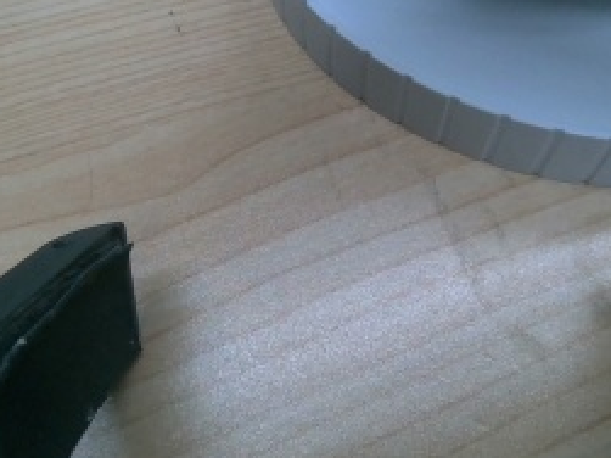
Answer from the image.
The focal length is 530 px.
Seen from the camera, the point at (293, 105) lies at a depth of 12.8 cm.
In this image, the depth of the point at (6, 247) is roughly 11.2 cm.
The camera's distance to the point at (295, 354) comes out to 10.1 cm.
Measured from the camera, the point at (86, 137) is 12.5 cm away.
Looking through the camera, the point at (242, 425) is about 9.5 cm away.
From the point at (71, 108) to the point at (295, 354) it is 8.1 cm.
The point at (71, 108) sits 12.9 cm from the camera.
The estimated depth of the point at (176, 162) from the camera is 12.1 cm.
